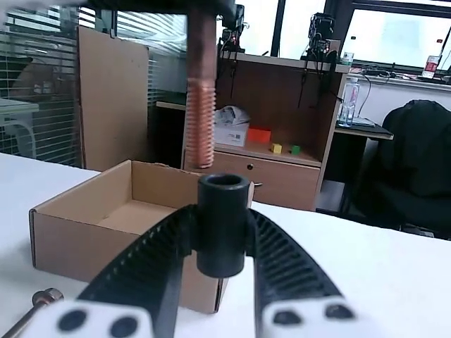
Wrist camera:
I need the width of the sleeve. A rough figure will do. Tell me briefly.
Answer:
2cm
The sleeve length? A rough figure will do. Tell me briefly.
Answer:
close to 4cm
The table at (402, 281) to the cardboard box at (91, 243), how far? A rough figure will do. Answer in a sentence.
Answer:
I get 29cm.
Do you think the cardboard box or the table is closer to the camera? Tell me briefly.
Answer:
Should be the cardboard box.
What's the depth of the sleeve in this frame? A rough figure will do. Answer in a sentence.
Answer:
I'd estimate 12cm.
